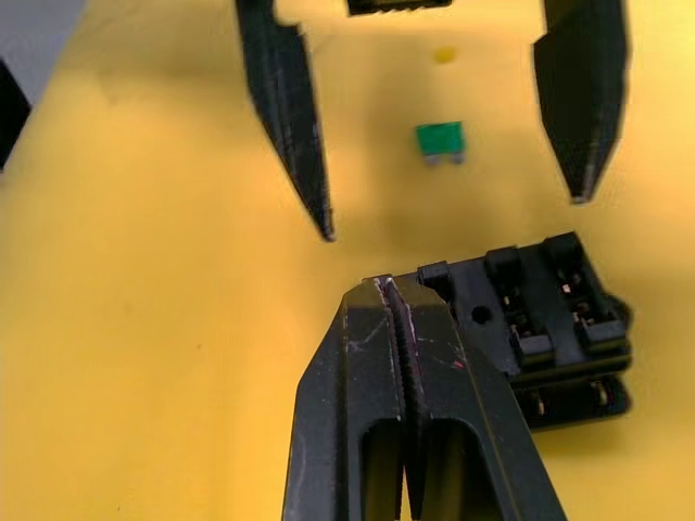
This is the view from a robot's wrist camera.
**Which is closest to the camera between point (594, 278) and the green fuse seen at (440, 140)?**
I'd say point (594, 278).

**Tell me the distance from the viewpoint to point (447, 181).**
I'd estimate 15.4cm.

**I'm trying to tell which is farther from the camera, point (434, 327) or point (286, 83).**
Looks like point (286, 83).

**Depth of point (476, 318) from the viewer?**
Maybe 11.5cm.

